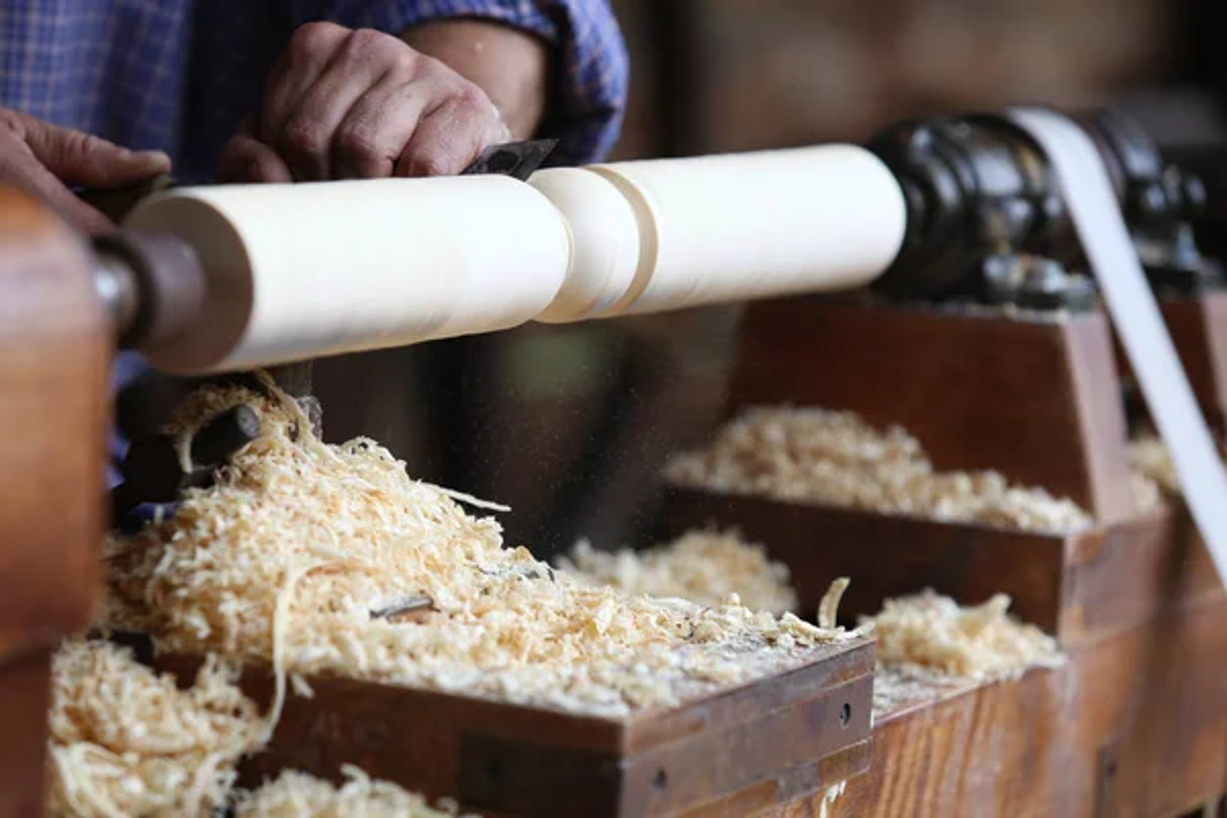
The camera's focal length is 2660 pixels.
How far is the wooden cylinder workpiece at pixel (518, 250) from where the picture was taken (feet)? Return JSON. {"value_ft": 4}
